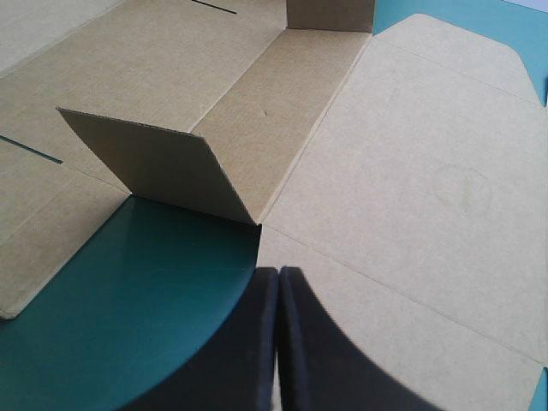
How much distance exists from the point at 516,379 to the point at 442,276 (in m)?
0.069

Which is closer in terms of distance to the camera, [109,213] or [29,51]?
[109,213]

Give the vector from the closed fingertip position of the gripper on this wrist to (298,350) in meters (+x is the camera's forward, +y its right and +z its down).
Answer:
(-0.045, 0.003, -0.002)

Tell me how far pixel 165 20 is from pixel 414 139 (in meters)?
0.311

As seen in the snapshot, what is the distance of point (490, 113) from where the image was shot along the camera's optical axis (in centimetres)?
40.3

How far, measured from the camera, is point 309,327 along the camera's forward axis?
8.6cm

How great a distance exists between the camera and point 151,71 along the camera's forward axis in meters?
0.424

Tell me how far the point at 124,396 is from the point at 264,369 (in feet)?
0.626

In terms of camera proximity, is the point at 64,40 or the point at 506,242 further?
the point at 64,40

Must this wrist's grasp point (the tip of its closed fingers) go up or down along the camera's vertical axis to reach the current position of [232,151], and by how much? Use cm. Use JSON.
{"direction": "up", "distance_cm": 6.0}

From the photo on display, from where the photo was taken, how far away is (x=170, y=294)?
0.266 metres

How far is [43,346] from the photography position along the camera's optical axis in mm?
240

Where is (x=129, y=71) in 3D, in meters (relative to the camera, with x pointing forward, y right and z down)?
(0.421, -0.142, -0.113)

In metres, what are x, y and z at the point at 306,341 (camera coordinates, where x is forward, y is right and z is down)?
(0.081, 0.006, 0.030)

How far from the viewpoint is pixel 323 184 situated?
330 mm

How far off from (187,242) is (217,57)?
0.232 meters

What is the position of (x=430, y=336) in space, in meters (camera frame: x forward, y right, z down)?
(0.255, 0.094, 0.091)

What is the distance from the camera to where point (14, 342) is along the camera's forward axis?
0.795 ft

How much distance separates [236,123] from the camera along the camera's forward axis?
0.373 metres

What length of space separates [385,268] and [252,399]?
9.34 inches

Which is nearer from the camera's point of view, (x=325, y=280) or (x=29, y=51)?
(x=325, y=280)

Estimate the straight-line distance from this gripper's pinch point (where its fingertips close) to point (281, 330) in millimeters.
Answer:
21

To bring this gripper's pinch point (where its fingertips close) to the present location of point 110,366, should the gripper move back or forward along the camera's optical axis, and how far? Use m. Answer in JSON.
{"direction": "forward", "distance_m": 0.113}

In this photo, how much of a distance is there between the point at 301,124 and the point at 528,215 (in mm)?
192

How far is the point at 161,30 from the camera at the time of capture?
1.547ft
